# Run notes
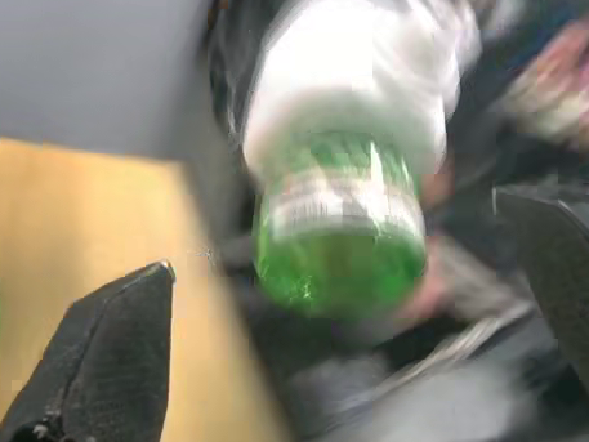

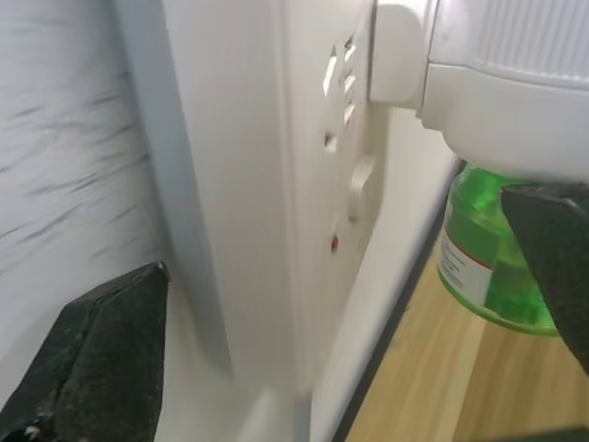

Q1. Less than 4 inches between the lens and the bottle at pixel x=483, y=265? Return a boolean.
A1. false

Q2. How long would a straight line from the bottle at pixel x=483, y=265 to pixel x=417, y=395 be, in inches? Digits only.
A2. 9.1

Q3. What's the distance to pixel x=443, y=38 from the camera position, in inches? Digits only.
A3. 3.8

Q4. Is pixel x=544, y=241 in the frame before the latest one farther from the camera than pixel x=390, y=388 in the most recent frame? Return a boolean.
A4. false

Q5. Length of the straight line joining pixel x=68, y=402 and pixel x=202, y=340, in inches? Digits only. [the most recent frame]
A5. 2.2

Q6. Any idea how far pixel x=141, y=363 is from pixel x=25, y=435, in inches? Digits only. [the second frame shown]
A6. 1.0

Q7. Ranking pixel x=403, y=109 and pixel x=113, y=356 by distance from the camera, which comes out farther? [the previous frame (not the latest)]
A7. pixel x=403, y=109

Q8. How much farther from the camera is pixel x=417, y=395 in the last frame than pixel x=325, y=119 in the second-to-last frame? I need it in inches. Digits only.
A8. 8.4

